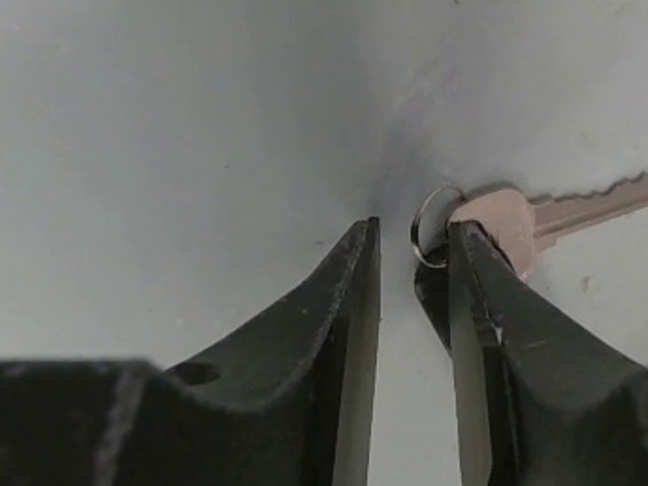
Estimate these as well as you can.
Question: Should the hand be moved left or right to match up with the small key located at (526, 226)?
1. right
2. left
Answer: 1.

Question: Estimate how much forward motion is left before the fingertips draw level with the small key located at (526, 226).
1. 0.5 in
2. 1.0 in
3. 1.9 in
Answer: 1.

